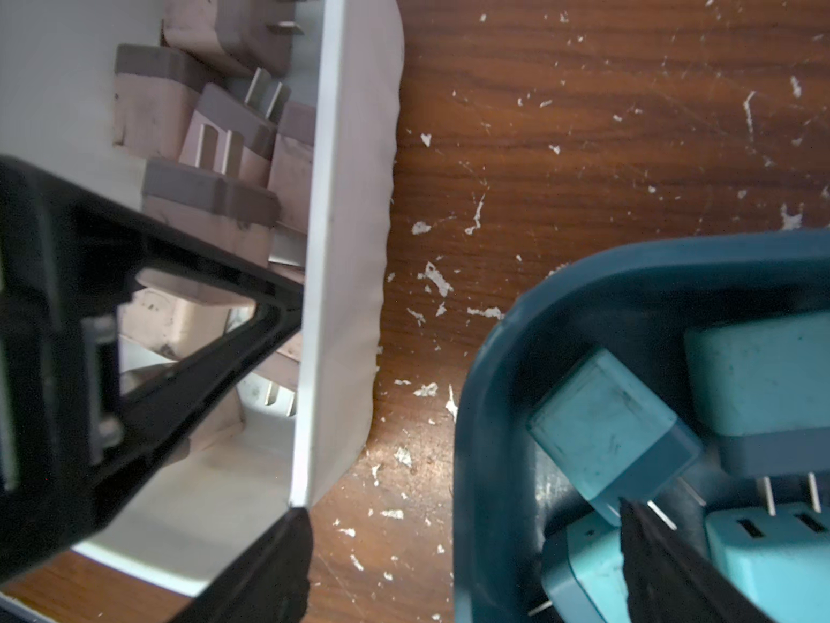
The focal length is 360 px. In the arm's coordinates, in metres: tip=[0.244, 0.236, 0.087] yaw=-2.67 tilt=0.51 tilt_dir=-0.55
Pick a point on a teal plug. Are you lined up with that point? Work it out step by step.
Teal plug: pixel (796, 558)
Where the gripper would land: (467, 523)
Offset right in the picture ≈ 0.095 m
Offset up in the picture ≈ -0.017 m
Picture right, in the arm's axes = (cos(yaw), sin(yaw)) = (cos(-2.67), sin(-2.67)) = (-0.891, -0.454)
Picture up, in the arm's axes = (-sin(yaw), cos(yaw)) = (0.454, -0.891)
Move = offset right * picture right + offset up * picture up = 0.095 * (-0.891, -0.454) + (-0.017) * (0.454, -0.891) = (-0.092, -0.028) m
Target = tip + move = (0.244, 0.236) + (-0.092, -0.028) = (0.152, 0.208) m
Distance to move = sqrt((-0.092)^2 + (-0.028)^2) = 0.096 m
Lined up (within 0.02 m)? 0.096 >= 0.02, so no
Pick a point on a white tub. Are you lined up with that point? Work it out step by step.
White tub: pixel (36, 47)
Where the gripper would land: (467, 523)
Offset right in the picture ≈ -0.174 m
Offset up in the picture ≈ 0.148 m
Picture right, in the arm's axes = (cos(yaw), sin(yaw)) = (cos(-2.67), sin(-2.67)) = (-0.891, -0.454)
Picture up, in the arm's axes = (-sin(yaw), cos(yaw)) = (0.454, -0.891)
Move = offset right * picture right + offset up * picture up = -0.174 * (-0.891, -0.454) + 0.148 * (0.454, -0.891) = (0.222, -0.053) m
Target = tip + move = (0.244, 0.236) + (0.222, -0.053) = (0.466, 0.183) m
Distance to move = sqrt(0.222^2 + (-0.053)^2) = 0.228 m
Lined up (within 0.02 m)? 0.228 >= 0.02, so no
